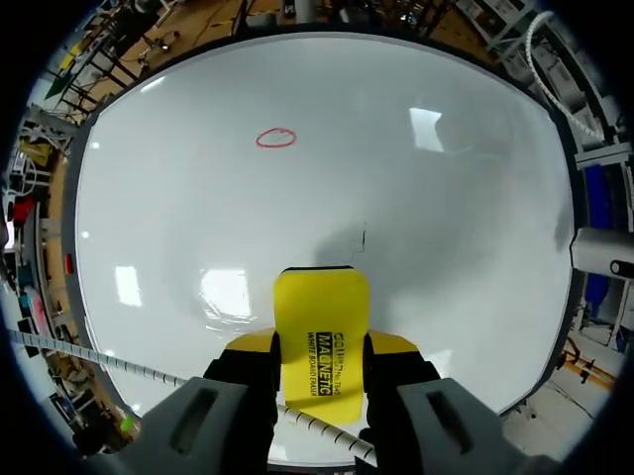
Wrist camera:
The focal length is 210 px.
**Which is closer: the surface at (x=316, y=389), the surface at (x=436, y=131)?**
The surface at (x=316, y=389)

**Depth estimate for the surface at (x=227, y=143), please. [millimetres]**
156 millimetres

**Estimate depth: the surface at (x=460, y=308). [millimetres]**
162 millimetres

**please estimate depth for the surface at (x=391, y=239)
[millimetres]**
160 millimetres

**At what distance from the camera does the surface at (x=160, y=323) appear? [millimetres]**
163 millimetres

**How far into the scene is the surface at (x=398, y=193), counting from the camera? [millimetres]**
158 millimetres

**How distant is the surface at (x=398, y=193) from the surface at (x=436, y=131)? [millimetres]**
79 millimetres

